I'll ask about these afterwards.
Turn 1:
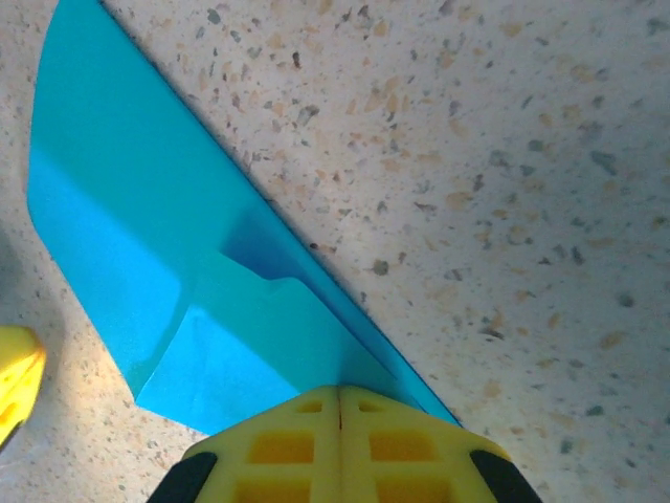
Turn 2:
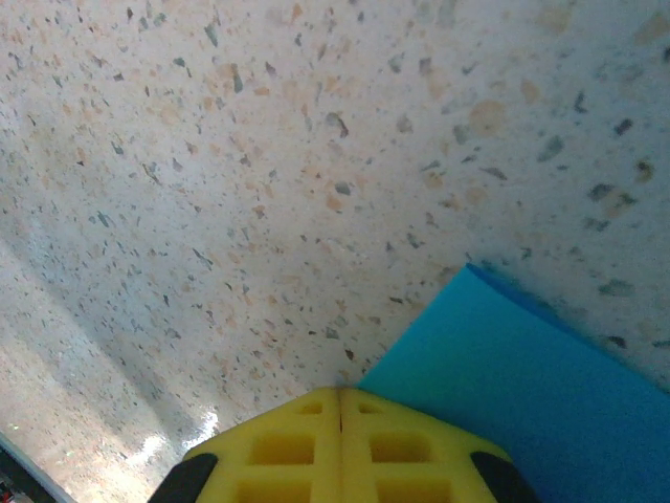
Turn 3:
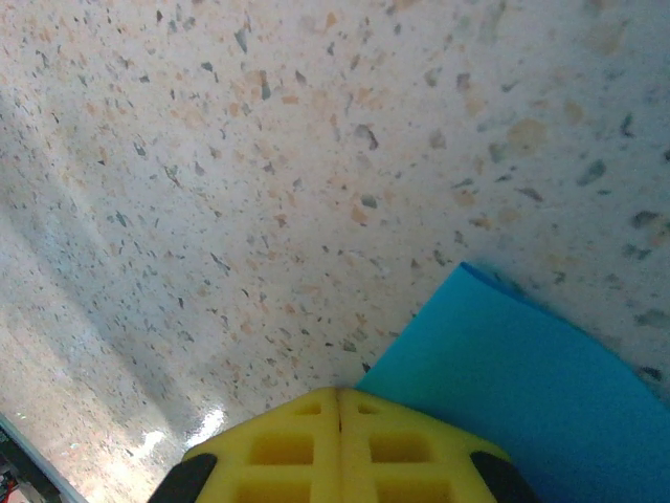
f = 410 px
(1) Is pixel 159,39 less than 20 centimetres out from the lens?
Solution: Yes
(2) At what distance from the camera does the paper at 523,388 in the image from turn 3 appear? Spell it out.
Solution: Six centimetres
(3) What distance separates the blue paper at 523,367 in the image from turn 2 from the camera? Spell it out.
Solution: Six centimetres
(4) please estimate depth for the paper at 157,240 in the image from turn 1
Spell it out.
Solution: Twelve centimetres
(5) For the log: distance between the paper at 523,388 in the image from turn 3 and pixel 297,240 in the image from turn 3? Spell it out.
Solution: Five centimetres
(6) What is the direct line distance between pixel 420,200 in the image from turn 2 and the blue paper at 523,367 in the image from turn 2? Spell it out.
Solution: Three centimetres
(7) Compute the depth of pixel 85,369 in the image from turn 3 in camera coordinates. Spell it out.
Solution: Nineteen centimetres
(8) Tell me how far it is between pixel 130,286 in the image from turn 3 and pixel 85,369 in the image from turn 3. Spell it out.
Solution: Nine centimetres
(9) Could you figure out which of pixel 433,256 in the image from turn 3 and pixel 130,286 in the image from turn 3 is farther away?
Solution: Pixel 130,286 in the image from turn 3
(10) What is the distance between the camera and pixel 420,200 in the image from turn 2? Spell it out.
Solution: Six centimetres
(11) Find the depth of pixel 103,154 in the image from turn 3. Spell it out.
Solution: Eleven centimetres
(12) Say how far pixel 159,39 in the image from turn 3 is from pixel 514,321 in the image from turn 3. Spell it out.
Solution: Eight centimetres
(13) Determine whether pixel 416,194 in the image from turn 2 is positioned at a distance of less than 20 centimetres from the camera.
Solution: Yes
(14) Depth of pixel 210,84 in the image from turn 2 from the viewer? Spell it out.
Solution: Eight centimetres
